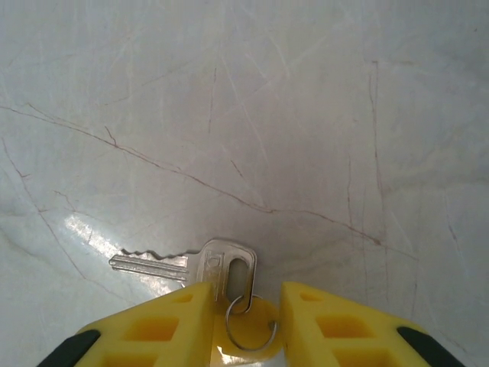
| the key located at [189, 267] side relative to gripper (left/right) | left |
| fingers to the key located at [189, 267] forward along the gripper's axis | 0.6 in |
